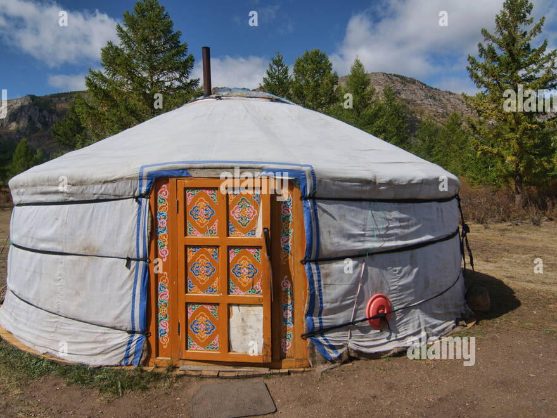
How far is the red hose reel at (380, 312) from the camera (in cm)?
344.1
